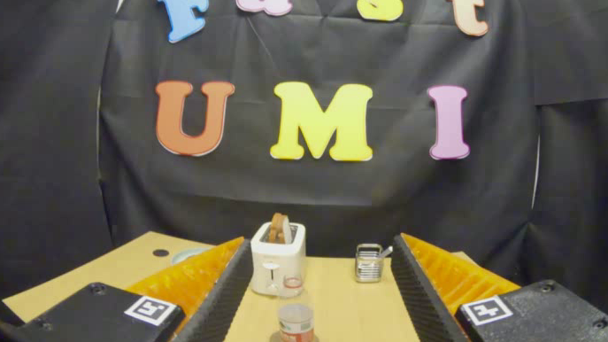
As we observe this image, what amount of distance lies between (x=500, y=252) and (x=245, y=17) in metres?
1.51

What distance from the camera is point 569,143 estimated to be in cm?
73.0

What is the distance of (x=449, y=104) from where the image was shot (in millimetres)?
916

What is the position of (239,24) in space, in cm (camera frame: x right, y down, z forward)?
(-26.4, -64.0, 97.2)

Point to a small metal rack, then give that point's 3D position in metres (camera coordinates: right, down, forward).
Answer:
(369, 263), at (0.172, 0.295, 0.745)

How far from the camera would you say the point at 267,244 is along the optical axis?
68.3 centimetres

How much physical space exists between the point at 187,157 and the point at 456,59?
1.10 metres

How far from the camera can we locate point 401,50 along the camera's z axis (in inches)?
36.96

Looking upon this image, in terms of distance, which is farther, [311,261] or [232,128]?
[232,128]

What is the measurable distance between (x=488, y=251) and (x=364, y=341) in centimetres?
76.9

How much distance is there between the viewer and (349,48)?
37.40 inches

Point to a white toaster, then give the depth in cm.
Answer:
(278, 260), 65.2 cm

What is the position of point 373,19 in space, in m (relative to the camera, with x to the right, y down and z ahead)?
(0.262, -0.649, 0.933)

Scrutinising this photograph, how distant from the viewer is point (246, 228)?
1.00 meters

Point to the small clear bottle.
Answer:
[296, 326]

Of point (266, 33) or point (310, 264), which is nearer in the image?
point (310, 264)

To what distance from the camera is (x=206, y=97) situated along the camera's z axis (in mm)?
993

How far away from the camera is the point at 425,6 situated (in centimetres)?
91.2

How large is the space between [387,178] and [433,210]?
0.23 meters

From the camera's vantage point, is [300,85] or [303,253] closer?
[303,253]
